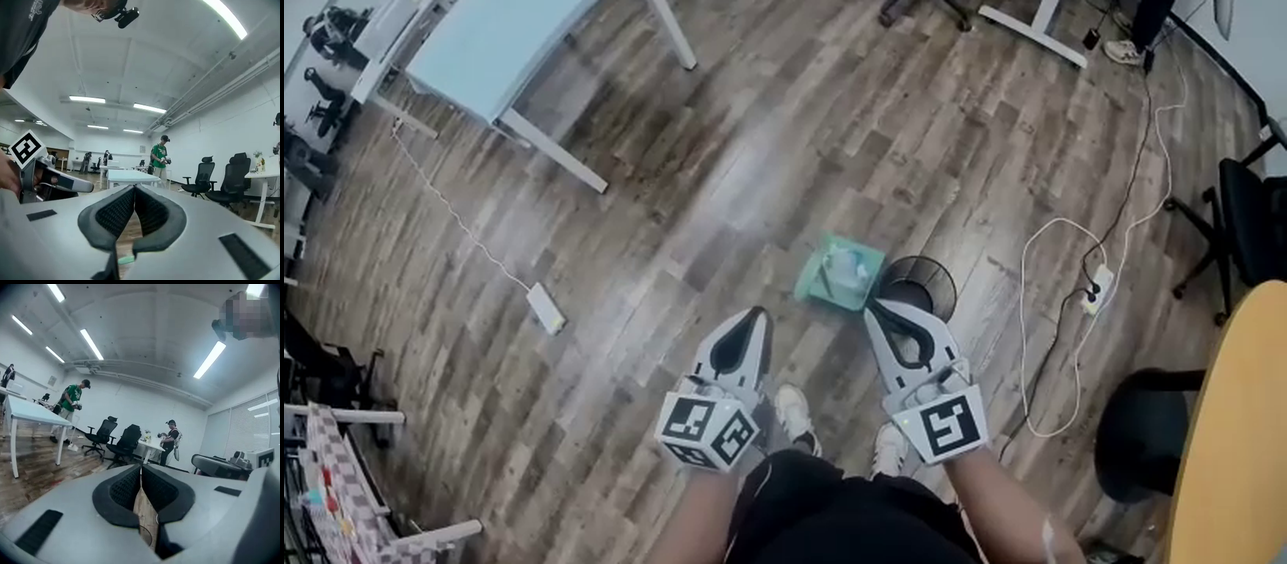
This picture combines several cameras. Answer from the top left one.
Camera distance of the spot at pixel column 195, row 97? 9.9 ft
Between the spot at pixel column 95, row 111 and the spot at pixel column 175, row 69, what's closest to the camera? The spot at pixel column 175, row 69
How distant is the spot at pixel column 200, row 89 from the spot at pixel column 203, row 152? 7.3 ft
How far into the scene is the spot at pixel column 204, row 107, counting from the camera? 8.1 ft
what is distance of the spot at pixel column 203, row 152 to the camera 9.1 ft
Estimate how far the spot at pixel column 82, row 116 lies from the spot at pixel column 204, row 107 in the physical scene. 19.4 ft
